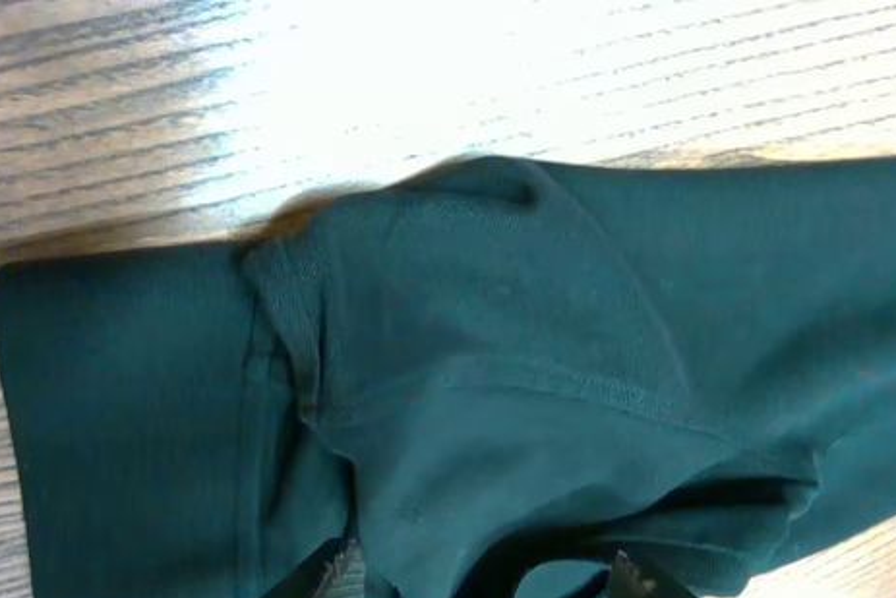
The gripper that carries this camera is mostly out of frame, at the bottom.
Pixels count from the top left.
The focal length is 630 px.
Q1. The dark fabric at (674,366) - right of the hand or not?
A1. Yep

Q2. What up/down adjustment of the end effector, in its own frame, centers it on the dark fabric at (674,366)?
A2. The gripper should go 2.7 cm down.

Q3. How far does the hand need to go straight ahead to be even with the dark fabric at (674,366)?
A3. 11.9 cm ahead.

